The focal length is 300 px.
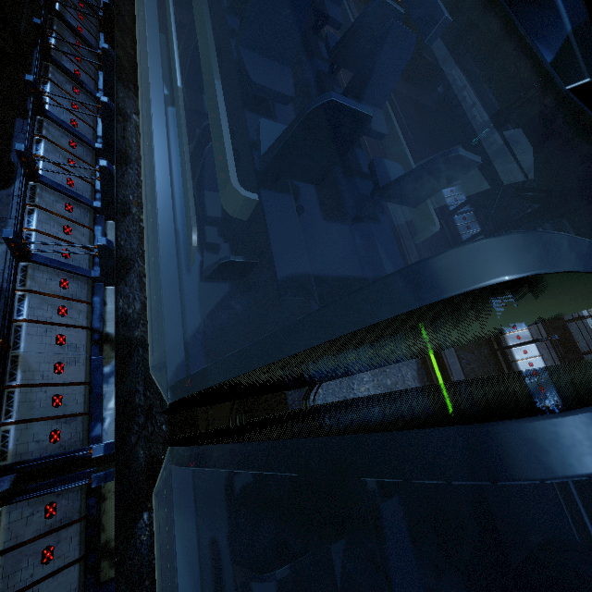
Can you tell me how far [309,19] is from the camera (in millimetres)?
4180

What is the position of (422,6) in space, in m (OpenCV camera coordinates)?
(1.35, -3.10, 3.16)

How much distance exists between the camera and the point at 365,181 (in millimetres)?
3262

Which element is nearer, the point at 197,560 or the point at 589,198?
the point at 197,560

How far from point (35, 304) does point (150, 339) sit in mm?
1931

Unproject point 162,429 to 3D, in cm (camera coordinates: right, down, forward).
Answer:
(-221, 221, 489)

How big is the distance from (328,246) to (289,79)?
1.57 meters

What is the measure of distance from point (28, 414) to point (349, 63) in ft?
17.3

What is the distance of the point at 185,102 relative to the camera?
5008 mm

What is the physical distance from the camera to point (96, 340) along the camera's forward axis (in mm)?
4094

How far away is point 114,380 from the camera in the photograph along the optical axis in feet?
13.6

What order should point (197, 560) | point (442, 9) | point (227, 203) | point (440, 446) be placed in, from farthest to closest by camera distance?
point (442, 9), point (197, 560), point (227, 203), point (440, 446)

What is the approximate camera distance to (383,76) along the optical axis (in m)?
3.11

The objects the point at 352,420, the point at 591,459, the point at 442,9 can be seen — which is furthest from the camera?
the point at 442,9

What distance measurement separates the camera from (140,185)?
20.5 ft

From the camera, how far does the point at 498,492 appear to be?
262 inches

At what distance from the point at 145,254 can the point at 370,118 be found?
5.23 m

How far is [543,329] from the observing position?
1130 centimetres

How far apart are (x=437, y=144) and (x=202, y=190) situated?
1327cm

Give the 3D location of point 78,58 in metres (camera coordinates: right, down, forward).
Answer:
(-3.90, -4.25, 5.30)

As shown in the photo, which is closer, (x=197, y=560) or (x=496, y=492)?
(x=197, y=560)

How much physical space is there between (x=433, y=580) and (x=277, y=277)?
7.75 feet

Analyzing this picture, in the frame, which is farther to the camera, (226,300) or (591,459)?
(226,300)
